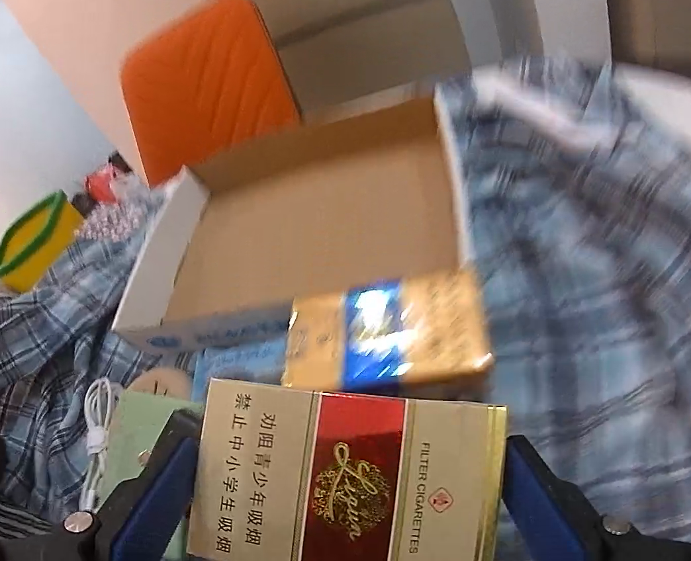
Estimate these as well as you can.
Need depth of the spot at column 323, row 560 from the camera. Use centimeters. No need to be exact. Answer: About 9 centimeters.
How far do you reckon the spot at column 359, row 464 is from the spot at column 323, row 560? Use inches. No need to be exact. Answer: roughly 1 inch
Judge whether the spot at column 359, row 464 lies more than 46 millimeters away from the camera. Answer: yes
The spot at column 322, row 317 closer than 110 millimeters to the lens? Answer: no
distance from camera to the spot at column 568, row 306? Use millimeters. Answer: Estimated at 189 millimeters.
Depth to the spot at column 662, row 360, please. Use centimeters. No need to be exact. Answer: Estimated at 15 centimeters.
